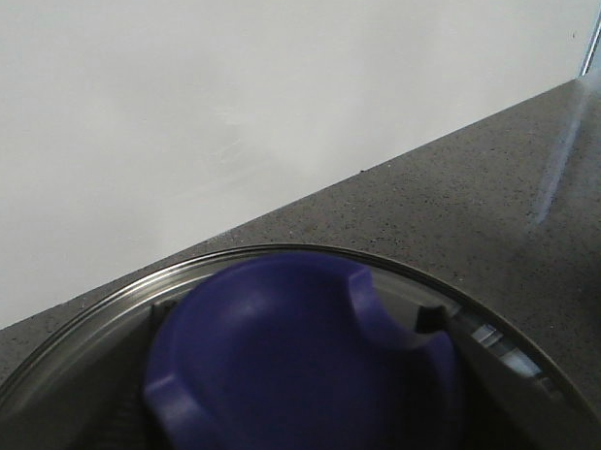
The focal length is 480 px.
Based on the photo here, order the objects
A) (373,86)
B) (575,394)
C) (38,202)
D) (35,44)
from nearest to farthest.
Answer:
(575,394), (35,44), (38,202), (373,86)

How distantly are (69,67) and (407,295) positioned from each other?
0.760 feet

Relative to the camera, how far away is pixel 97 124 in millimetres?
306

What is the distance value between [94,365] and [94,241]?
0.294 m

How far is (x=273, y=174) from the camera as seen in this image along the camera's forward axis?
1.381 feet

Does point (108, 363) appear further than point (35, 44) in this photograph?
No

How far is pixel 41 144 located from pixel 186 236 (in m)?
0.141

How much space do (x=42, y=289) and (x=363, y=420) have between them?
325 millimetres

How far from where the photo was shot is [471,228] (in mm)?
423

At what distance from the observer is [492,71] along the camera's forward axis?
1.697 ft

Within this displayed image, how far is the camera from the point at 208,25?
0.308 m

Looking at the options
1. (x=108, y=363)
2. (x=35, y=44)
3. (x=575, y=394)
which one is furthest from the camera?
(x=35, y=44)

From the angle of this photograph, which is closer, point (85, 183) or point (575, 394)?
point (575, 394)

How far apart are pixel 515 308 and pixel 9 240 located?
0.355 meters

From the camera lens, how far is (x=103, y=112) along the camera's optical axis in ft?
0.994

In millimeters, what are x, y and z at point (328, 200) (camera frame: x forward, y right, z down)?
(455, 27, -24)

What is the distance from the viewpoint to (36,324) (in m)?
0.351

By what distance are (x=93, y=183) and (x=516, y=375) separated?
30.6 centimetres

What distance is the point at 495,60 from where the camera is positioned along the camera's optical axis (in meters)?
0.510

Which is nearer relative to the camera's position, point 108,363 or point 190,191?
point 108,363

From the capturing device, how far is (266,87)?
0.363 m

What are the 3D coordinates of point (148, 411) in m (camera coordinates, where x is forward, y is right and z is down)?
(0.087, -0.027, 0.033)

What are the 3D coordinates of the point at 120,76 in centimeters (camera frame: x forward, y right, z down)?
(29.6, -11.2, -9.3)
